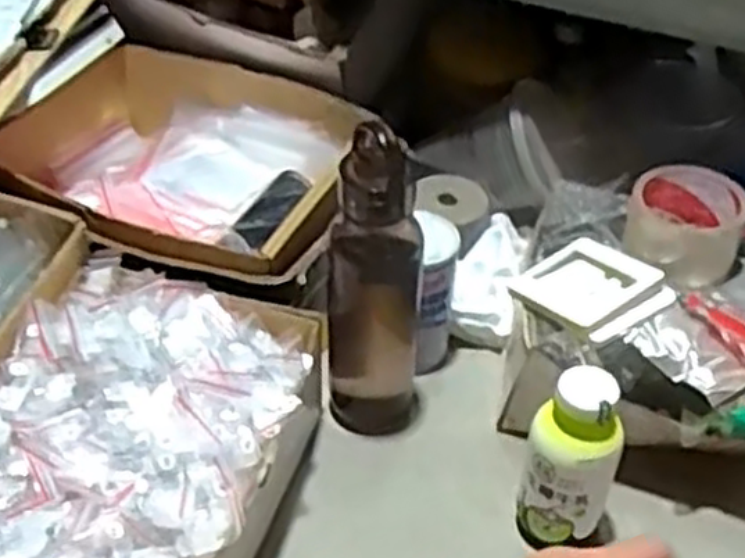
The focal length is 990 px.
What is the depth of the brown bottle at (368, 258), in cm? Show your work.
Endpoints: (374, 118), (374, 435)
Real span ≈ 23.3 cm
Apparent span = 435 − 118 = 317 px
Distance from the camera = focal length × real span / apparent span = 990 × 23.3 / 317 = 72.8 cm
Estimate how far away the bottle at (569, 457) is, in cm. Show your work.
Endpoints: (588, 364), (557, 546)
Real span ≈ 12.6 cm
Apparent span = √((588 − 557)² + (546 − 364)²) = 185 px
Distance from the camera = focal length × real span / apparent span = 990 × 12.6 / 185 = 67.4 cm
